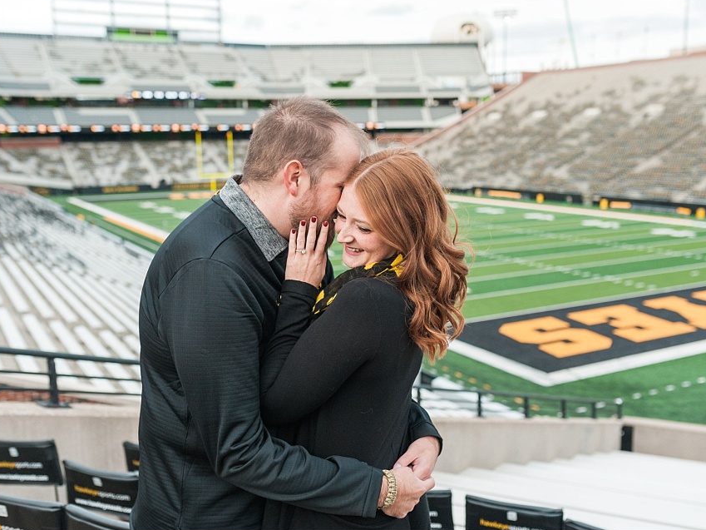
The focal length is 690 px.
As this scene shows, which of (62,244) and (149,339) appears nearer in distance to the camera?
(149,339)

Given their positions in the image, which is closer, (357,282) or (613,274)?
(357,282)

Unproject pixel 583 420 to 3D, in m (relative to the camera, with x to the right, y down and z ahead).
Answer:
(2.16, 1.46, 6.48)

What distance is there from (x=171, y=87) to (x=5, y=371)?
142 ft

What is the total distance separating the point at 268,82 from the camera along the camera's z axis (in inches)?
1908

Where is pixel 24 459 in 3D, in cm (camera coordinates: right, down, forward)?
(-169, 100, 354)

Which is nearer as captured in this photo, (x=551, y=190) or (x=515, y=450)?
(x=515, y=450)

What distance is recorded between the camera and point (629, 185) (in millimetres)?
29155

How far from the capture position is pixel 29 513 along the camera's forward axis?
2.36m

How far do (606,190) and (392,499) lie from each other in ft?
98.5

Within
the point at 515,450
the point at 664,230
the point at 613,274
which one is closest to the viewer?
the point at 515,450

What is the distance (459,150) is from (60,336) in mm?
33386

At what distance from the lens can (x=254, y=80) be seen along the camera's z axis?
47.9 metres

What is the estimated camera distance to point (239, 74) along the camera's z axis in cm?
4795

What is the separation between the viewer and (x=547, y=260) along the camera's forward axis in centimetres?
1736

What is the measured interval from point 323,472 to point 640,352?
9738 mm

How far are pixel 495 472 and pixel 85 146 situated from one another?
133 feet

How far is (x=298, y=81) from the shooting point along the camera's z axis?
48.9m

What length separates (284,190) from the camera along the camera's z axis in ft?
5.40

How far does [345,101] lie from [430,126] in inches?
247

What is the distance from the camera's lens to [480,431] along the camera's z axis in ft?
18.6

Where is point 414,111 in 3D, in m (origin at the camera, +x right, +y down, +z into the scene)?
(4.41, -11.04, 49.35)

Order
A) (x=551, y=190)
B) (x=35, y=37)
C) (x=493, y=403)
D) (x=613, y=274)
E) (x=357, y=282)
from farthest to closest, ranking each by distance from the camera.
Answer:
1. (x=35, y=37)
2. (x=551, y=190)
3. (x=613, y=274)
4. (x=493, y=403)
5. (x=357, y=282)
